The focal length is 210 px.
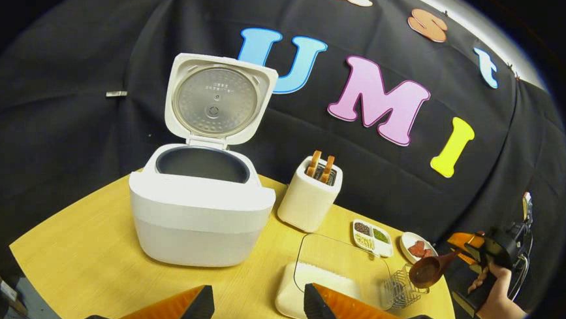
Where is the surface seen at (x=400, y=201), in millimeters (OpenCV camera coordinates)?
(509, 175, 779)

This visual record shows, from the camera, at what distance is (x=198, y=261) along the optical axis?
292mm

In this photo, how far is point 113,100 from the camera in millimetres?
680

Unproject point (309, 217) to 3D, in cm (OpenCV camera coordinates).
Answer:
(7.2, 16.8, 52.0)

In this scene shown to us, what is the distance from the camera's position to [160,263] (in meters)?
0.297

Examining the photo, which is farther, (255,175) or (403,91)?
(403,91)

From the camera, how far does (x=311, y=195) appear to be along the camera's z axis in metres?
0.499

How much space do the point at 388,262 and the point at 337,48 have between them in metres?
0.847

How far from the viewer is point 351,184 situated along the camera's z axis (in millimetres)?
789

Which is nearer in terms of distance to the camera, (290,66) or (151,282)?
(151,282)

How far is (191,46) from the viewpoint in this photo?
2.296ft

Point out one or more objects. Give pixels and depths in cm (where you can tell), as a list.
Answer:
- dark brown wooden spoon [428, 272]
- small wire basket [400, 287]
- white ceramic chopstick holder [309, 201]: 50.5 cm
- round yellow wooden table [98, 261]: 22.8 cm
- white rice cooker [201, 214]: 25.0 cm

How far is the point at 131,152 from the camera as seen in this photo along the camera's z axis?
804 millimetres

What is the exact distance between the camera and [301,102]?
2.443 feet

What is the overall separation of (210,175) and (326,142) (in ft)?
1.501

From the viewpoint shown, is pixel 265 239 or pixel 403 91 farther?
pixel 403 91

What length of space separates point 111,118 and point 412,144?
128.9cm

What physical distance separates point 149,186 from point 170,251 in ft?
0.425
